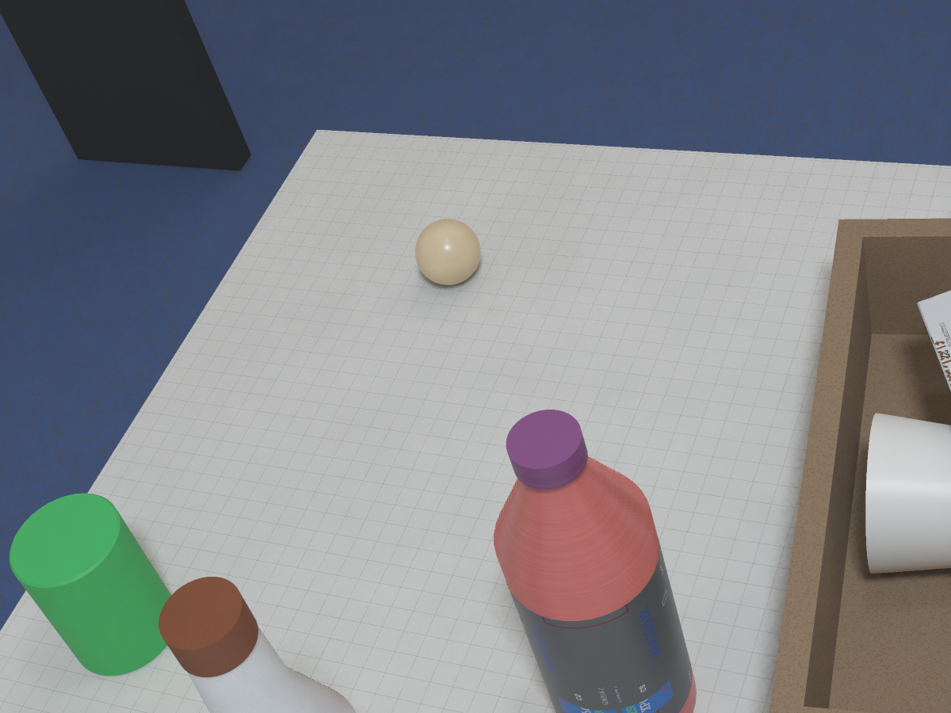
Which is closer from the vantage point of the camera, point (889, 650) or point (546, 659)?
point (546, 659)

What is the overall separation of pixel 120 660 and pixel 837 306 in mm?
404

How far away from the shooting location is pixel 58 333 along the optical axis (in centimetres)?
214.6

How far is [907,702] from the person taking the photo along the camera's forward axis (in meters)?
0.717

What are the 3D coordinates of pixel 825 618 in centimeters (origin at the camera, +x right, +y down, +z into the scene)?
(15.3, 11.5, 70.7)

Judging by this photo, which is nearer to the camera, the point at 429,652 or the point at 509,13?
the point at 429,652

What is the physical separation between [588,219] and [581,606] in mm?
393

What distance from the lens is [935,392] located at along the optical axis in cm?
83.3

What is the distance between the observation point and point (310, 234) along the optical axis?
104.8 cm

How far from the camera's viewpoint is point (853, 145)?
2028 mm

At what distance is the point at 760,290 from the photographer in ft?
3.008

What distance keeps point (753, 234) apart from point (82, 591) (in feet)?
1.421

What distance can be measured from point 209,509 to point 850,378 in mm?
359

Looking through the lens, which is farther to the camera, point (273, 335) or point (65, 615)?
point (273, 335)

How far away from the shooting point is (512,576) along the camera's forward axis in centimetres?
65.4

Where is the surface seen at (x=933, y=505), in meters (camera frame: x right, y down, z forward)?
(0.202, 0.066, 0.712)

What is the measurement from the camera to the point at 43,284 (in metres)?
2.227
